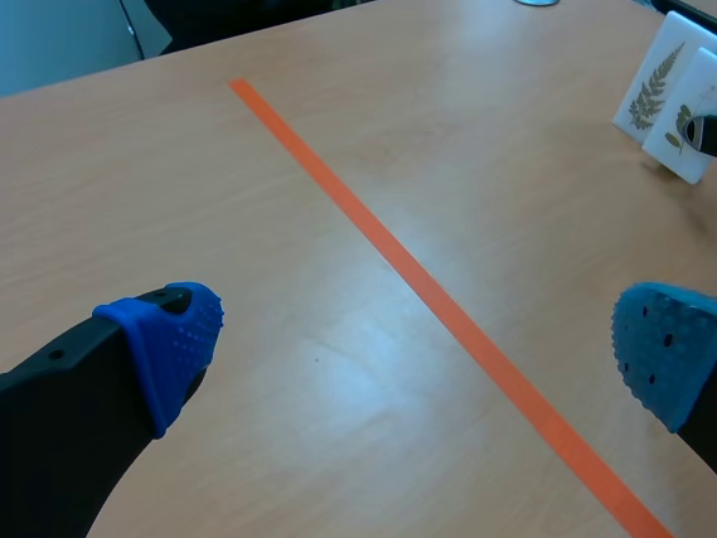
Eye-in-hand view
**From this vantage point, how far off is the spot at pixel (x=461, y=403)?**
0.310 meters

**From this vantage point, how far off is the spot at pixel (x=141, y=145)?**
0.471 meters

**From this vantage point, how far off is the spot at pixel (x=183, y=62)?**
0.562 meters

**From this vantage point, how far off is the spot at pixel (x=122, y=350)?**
0.084 meters

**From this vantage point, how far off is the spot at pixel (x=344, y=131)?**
0.482 meters

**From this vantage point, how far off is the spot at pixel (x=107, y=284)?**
0.371 meters

